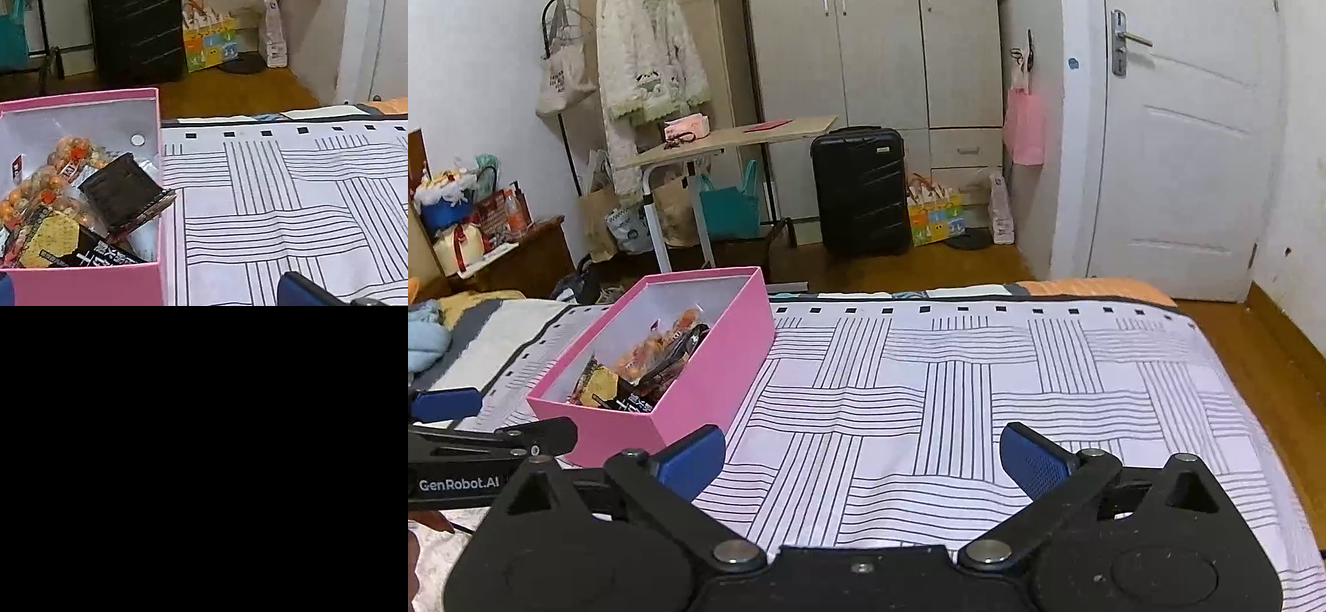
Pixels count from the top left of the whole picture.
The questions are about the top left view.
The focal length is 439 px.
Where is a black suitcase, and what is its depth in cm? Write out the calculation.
Position in the image: (133, 18)
Edge pixels: (90, 23), (183, 14)
Apparent size = √((183 − 90)² + (23 − 14)²) = 93 px
Real size ≈ 35.7 cm
Distance = focal length × real size / apparent size = 439 × 35.7 / 93 = 168.5 cm
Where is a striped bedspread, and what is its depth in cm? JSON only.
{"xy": [341, 223], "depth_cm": 44.3}
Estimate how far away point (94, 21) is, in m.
1.592
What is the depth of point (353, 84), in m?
1.419
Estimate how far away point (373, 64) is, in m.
1.369
